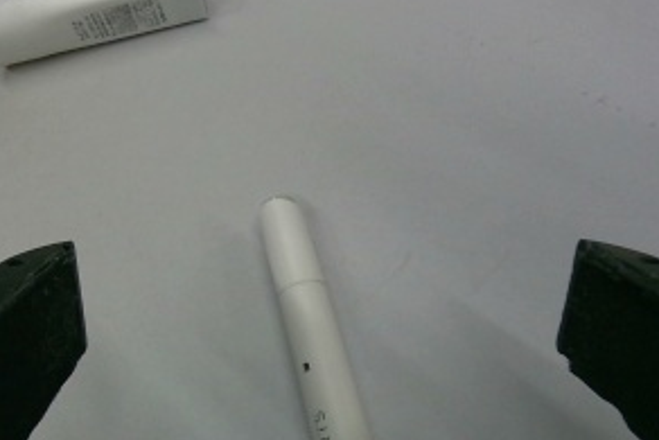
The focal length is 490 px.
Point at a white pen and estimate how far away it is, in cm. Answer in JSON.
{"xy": [317, 359], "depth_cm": 11.1}
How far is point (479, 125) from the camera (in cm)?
15.1
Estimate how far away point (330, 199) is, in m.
0.145
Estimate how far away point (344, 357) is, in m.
0.113
